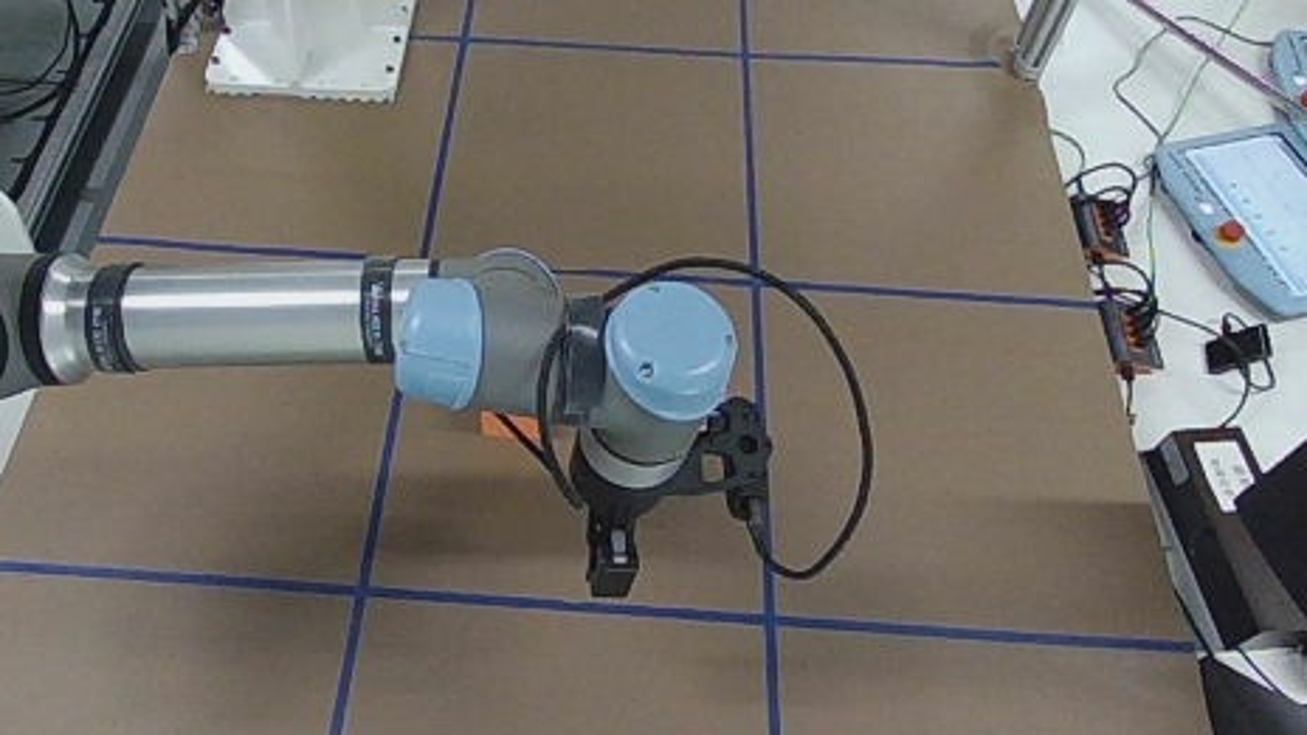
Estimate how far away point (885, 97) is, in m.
1.417
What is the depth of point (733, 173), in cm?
133.8
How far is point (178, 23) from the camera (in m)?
1.439
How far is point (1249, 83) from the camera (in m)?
1.536
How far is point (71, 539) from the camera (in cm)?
105.0
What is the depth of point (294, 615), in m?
1.004
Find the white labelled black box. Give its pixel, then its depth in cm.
(1198, 482), 113.2 cm
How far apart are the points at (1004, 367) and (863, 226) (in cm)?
23.9
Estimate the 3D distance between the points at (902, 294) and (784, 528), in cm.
34.4
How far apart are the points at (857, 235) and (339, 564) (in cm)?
72.1
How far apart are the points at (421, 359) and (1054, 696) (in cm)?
73.6
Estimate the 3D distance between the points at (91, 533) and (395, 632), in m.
0.331
